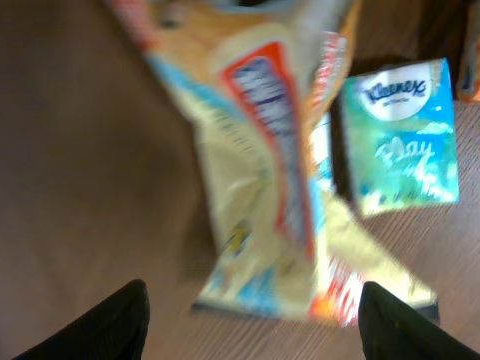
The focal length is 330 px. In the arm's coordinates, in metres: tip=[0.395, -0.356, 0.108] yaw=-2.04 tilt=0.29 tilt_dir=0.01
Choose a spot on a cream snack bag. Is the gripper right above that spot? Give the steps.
Cream snack bag: pixel (256, 59)
Going straight down, the gripper lands at: (277, 202)
Offset right in the image ~ -0.007 m
Offset up in the image ~ 0.077 m
Image right, in the arm's axes = (cos(yaw), sin(yaw)) = (cos(-2.04), sin(-2.04)) = (-0.452, -0.892)
Image up, in the arm's axes = (-sin(yaw), cos(yaw)) = (0.892, -0.452)
Move = offset right * image right + offset up * image up = -0.007 * (-0.452, -0.892) + 0.077 * (0.892, -0.452) = (0.072, -0.029) m
Target = tip + move = (0.395, -0.356) + (0.072, -0.029) = (0.467, -0.385) m
Length of the move = sqrt(0.072**2 + (-0.029)**2) = 0.078 m
Lined up (within 0.02 m)? 0.078 >= 0.02, so no
